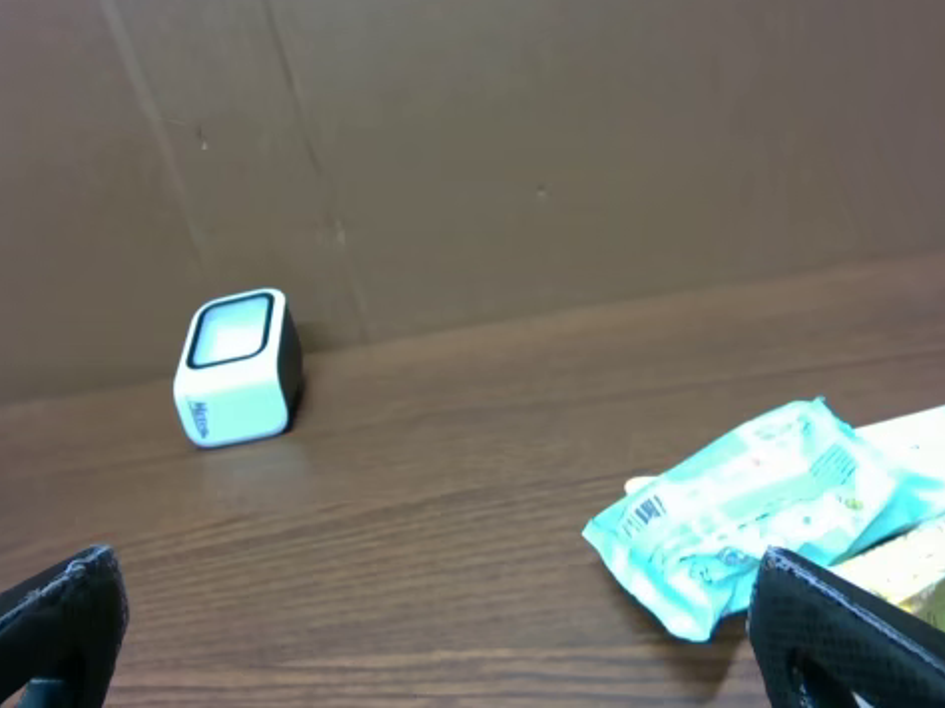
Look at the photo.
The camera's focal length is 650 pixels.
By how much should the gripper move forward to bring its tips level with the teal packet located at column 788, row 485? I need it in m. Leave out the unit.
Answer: 0.158
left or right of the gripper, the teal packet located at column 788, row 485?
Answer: right
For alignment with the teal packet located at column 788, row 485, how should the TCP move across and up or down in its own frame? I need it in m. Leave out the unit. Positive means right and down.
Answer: (0.153, 0.100)
